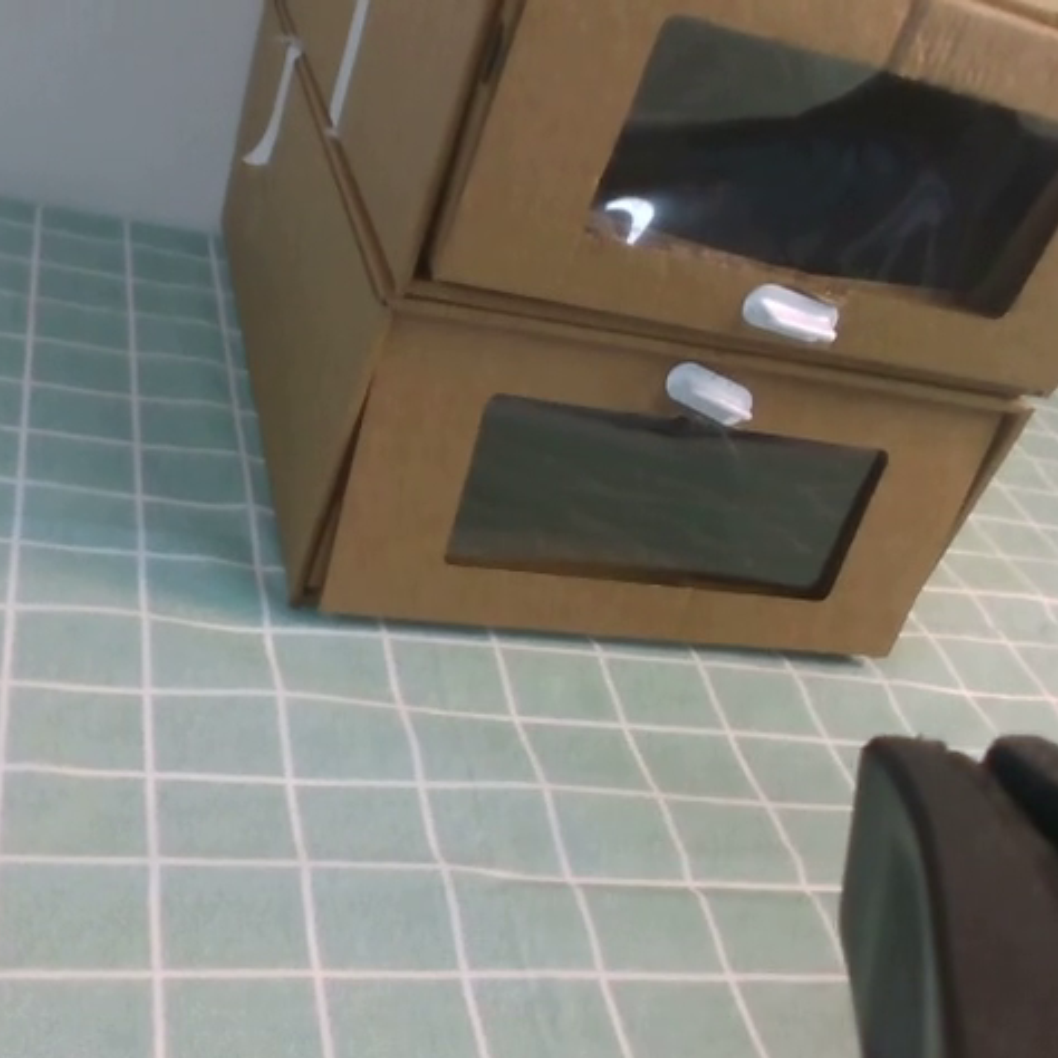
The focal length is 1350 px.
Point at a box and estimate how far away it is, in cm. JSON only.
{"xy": [483, 467], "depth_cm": 50.5}
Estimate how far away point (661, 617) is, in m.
0.569
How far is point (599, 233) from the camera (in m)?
0.451
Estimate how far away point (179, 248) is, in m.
0.738
